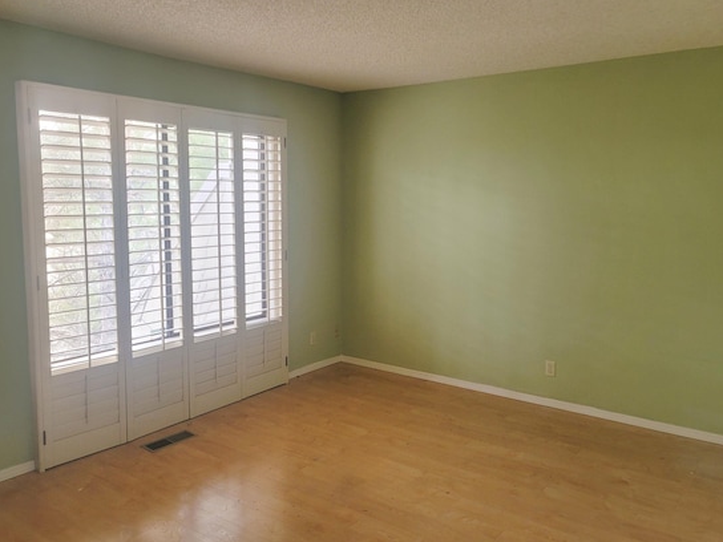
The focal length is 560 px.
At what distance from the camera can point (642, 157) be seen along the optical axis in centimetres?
385

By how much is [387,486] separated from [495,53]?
112 inches

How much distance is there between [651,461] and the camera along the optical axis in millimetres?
3435

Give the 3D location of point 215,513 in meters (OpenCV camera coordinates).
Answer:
(-0.74, 1.23, 2.84)

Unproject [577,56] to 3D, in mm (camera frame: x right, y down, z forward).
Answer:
(1473, -1466, 3825)

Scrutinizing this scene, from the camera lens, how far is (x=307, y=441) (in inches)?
146

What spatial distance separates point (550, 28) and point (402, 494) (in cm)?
273

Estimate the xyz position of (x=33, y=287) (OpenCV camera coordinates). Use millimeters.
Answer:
(-1851, 93, 3147)

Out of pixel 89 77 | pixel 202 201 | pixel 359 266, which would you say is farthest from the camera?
pixel 359 266

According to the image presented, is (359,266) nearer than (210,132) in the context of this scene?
No

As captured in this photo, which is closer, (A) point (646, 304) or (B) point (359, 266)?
(A) point (646, 304)

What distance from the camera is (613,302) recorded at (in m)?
4.03

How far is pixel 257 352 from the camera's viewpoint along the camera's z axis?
4.56 metres

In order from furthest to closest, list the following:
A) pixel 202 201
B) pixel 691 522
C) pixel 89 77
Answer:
pixel 202 201, pixel 89 77, pixel 691 522

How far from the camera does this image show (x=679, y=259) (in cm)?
376

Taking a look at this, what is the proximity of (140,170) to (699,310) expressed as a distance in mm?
3770

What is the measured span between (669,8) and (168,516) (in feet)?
11.8

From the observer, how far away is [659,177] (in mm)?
3797

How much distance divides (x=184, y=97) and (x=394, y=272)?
2325mm

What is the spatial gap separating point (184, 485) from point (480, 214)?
9.67 feet

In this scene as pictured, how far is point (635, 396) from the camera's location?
157 inches

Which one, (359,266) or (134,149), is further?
(359,266)

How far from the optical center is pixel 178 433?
382 cm
